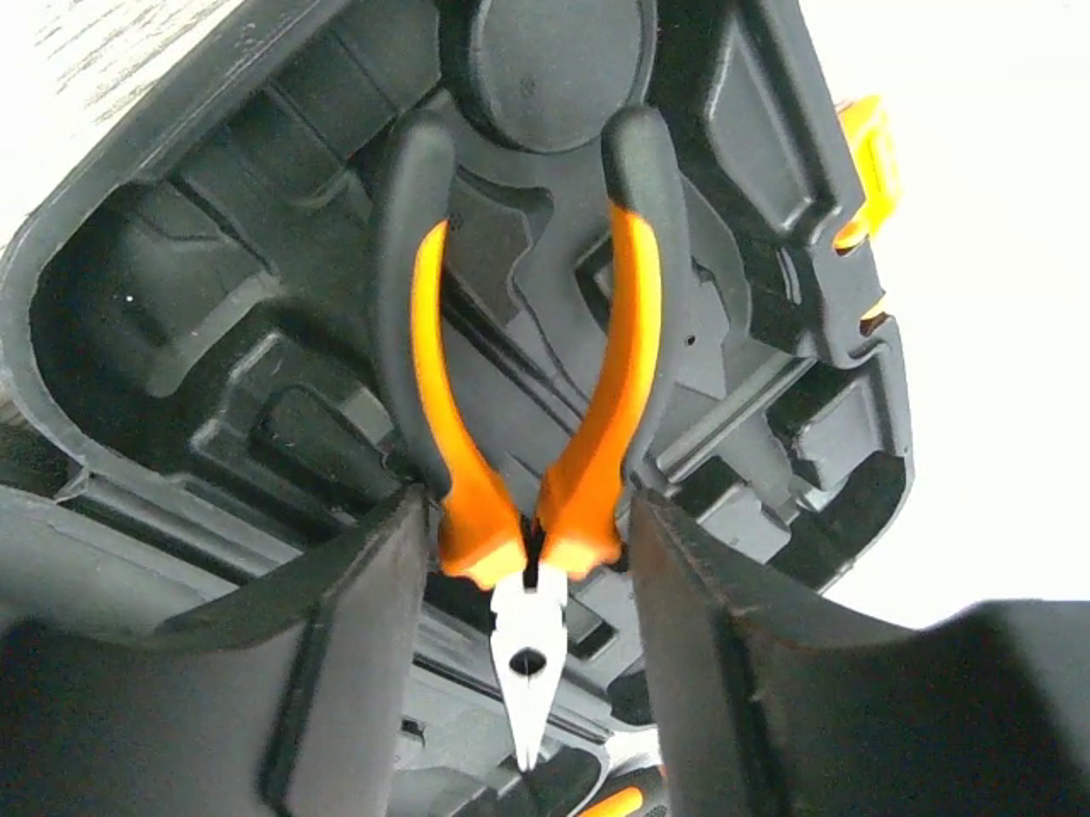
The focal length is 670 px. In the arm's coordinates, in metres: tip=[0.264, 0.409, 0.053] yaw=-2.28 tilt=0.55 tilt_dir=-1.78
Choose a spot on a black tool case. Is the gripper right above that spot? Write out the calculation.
Black tool case: pixel (206, 434)
Where the gripper would land: (526, 496)
Error right in the image: about -0.058 m
Error up in the image: about 0.029 m
Image right, in the arm's axes = (cos(yaw), sin(yaw)) = (cos(-2.28), sin(-2.28)) = (-0.651, -0.759)
Image up, in the arm's axes = (-sin(yaw), cos(yaw)) = (0.759, -0.651)
Move = error right * image right + error up * image up = -0.058 * (-0.651, -0.759) + 0.029 * (0.759, -0.651) = (0.060, 0.025) m
Target = tip + move = (0.264, 0.409) + (0.060, 0.025) = (0.324, 0.434) m
Length of the move = sqrt(0.060^2 + 0.025^2) = 0.065 m
Lined up (within 0.02 m)? 0.065 >= 0.02, so no
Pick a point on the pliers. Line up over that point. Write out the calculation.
Pliers: pixel (516, 557)
Where the gripper would land: (526, 496)
Error right in the image: about -0.009 m
Error up in the image: about -0.004 m
Image right, in the arm's axes = (cos(yaw), sin(yaw)) = (cos(-2.28), sin(-2.28)) = (-0.651, -0.759)
Image up, in the arm's axes = (-sin(yaw), cos(yaw)) = (0.759, -0.651)
Move = error right * image right + error up * image up = -0.009 * (-0.651, -0.759) + (-0.004) * (0.759, -0.651) = (0.003, 0.009) m
Target = tip + move = (0.264, 0.409) + (0.003, 0.009) = (0.267, 0.418) m
Length of the move = sqrt(0.003^2 + 0.009^2) = 0.009 m
Lined up before the move (within 0.02 m)? 0.009 < 0.02, so yes
